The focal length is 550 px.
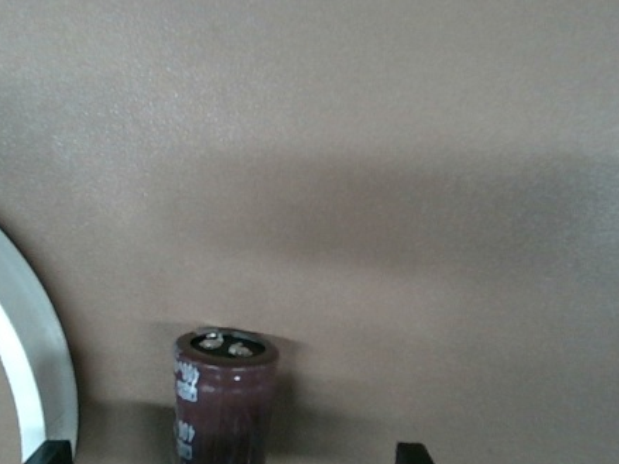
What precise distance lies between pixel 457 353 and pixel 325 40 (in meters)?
0.098

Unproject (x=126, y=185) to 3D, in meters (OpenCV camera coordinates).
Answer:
(-0.054, -0.014, 0.159)

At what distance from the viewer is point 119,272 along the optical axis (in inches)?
6.39

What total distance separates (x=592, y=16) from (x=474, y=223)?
6.1 centimetres

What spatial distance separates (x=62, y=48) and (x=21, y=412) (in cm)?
10.3

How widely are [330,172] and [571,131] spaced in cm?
6.7

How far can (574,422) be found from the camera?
167 mm

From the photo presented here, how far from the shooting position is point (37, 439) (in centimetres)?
14.4

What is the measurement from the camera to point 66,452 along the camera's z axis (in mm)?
139

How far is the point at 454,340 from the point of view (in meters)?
0.164

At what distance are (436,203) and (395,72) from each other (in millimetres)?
38

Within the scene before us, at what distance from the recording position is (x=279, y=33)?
0.504 feet

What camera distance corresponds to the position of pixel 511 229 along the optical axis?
0.525 ft

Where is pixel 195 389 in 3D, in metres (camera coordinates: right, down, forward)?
(-0.030, 0.042, 0.140)

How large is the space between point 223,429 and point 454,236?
0.084 m

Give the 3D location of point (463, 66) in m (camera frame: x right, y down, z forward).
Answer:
(0.041, -0.045, 0.155)

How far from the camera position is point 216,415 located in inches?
5.51

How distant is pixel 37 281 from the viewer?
0.530 ft
